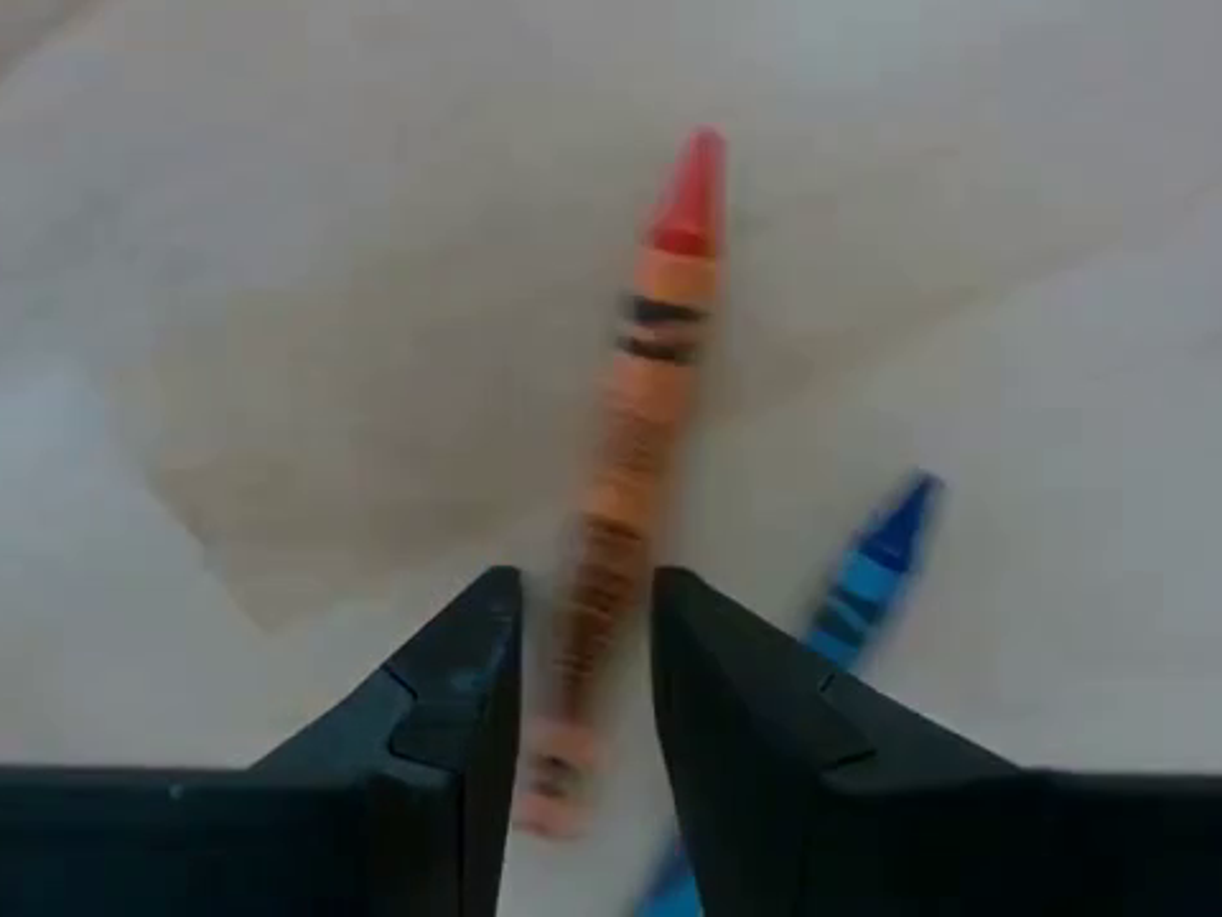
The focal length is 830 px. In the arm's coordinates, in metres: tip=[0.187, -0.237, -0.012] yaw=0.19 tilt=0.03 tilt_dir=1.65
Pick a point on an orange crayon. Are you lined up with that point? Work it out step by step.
Orange crayon: pixel (637, 439)
Going straight down, the gripper lands at: (592, 605)
Offset right in the image: about 0.005 m
Offset up in the image: about 0.025 m
Image right, in the arm's axes = (cos(yaw), sin(yaw)) = (cos(0.19), sin(0.19)) = (0.982, 0.189)
Image up, in the arm's axes = (-sin(yaw), cos(yaw)) = (-0.189, 0.982)
Move = offset right * image right + offset up * image up = 0.005 * (0.982, 0.189) + 0.025 * (-0.189, 0.982) = (0.000, 0.025) m
Target = tip + move = (0.187, -0.237) + (0.000, 0.025) = (0.187, -0.212) m
Distance to move = sqrt(0.000^2 + 0.025^2) = 0.025 m
Lined up (within 0.02 m)? 0.025 >= 0.02, so no
